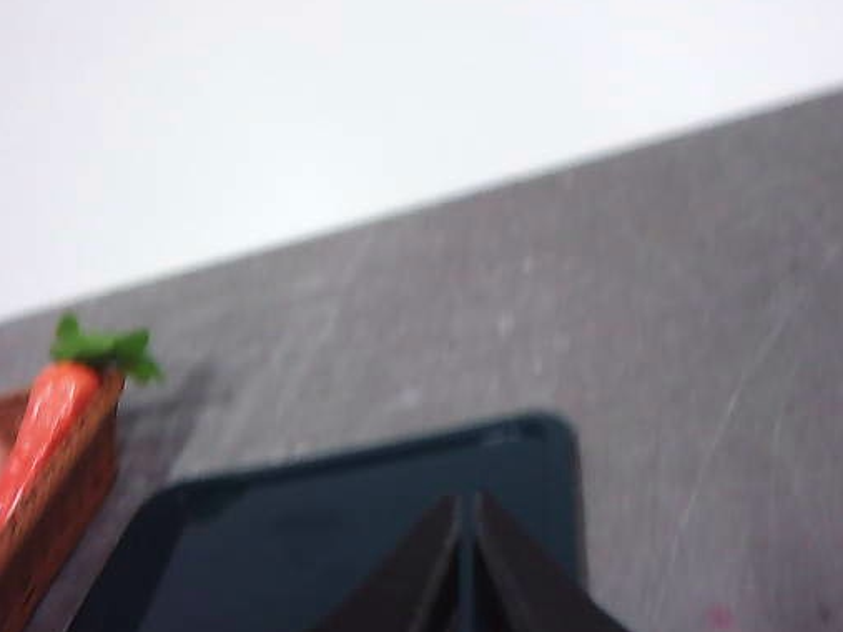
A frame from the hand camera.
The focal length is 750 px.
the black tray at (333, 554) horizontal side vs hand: Left
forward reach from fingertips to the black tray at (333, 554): 8.3 inches
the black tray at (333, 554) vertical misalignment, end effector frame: Down: 6.7 inches
